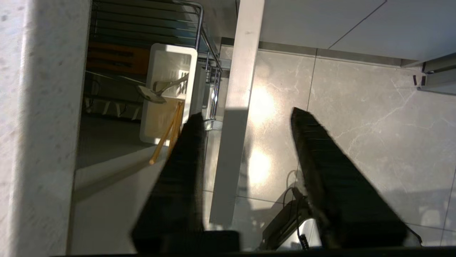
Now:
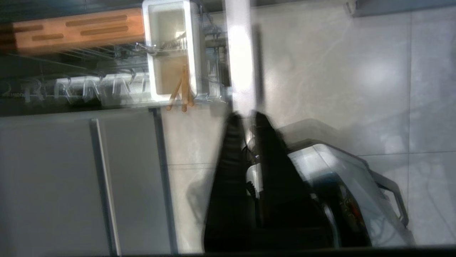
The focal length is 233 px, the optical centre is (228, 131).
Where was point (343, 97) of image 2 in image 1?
[392, 162]
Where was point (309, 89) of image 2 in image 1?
[362, 148]
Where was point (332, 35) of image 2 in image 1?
[394, 102]
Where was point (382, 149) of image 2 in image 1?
[418, 219]
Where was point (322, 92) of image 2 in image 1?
[374, 153]
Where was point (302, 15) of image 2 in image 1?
[371, 77]
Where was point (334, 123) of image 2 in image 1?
[378, 185]
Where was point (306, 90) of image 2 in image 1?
[359, 147]
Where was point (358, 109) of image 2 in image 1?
[403, 175]
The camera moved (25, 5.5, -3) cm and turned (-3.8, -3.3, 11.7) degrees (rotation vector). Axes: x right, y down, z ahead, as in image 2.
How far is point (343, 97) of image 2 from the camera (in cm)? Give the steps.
Match in image 1: (392, 162)
Lens distortion: small
Corrected for the turn = (392, 162) rotated by (3.8, 3.3, -11.7) degrees = (414, 111)
Disparity in x = 414 - 343 = 71 px
Pixels from centre = 414 - 228 = 186 px
Depth = (focal length * move right - pixels from centre * move ahead) / disparity = (233 * 25 - 186 * (-3)) / 71 = (5825 - (-558)) / 71 = 6383 / 71 = 89.9 cm
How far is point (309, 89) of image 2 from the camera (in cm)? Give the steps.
Match in image 1: (362, 148)
Lens distortion: small
Corrected for the turn = (362, 148) rotated by (3.8, 3.3, -11.7) degrees = (380, 103)
Disparity in x = 380 - 309 = 71 px
Pixels from centre = 380 - 228 = 152 px
Depth = (focal length * move right - pixels from centre * move ahead) / disparity = (233 * 25 - 152 * (-3)) / 71 = (5825 - (-456)) / 71 = 6281 / 71 = 88.5 cm
